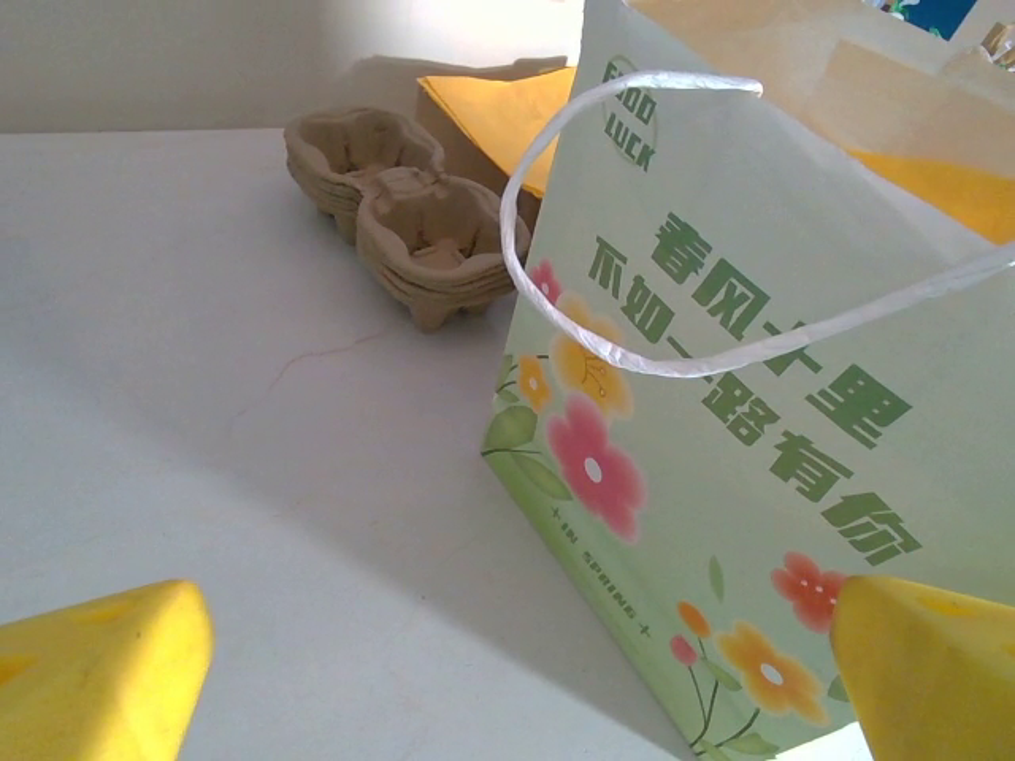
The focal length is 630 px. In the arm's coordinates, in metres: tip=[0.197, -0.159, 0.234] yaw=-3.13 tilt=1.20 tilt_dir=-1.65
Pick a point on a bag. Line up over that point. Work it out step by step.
Bag: at (714, 478)
Spot straight below the gripper: below the image
Error right in the image ≈ 0.085 m
Error up in the image ≈ 0.081 m
Image right, in the arm's axes = (cos(yaw), sin(yaw)) = (cos(-3.13), sin(-3.13)) = (-1.000, -0.012)
Image up, in the arm's axes = (-sin(yaw), cos(yaw)) = (0.012, -1.000)
Move = error right × image right + error up × image up = 0.085 × (-1.000, -0.012) + 0.081 × (0.012, -1.000) = (-0.084, -0.082) m
Goal = tip + move = (0.197, -0.159) + (-0.084, -0.082) = (0.113, -0.241) m
Distance to move = √((-0.084)² + (-0.082)²) = 0.117 m
Lined up before moving (within 0.02 m)? 0.117 ≥ 0.02, so no
